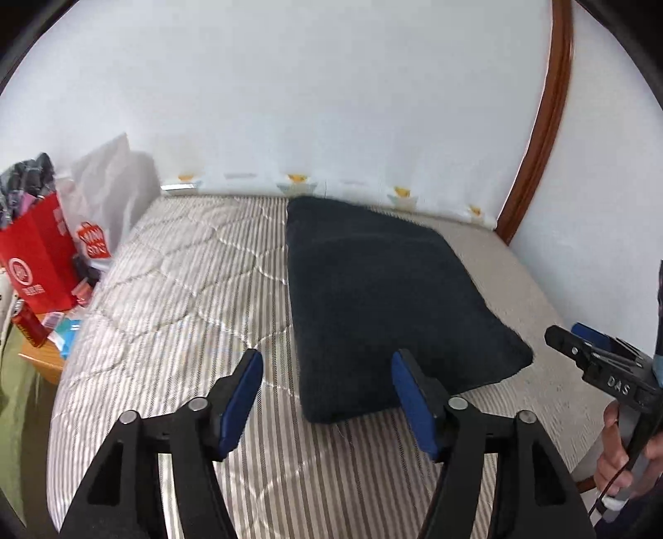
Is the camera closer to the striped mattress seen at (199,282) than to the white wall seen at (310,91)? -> Yes
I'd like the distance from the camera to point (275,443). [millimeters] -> 187 millimeters
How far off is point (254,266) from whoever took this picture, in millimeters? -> 347 millimeters
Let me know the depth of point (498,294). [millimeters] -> 413 millimeters
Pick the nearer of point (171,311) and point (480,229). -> Point (171,311)
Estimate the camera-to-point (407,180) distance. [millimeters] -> 564 millimeters
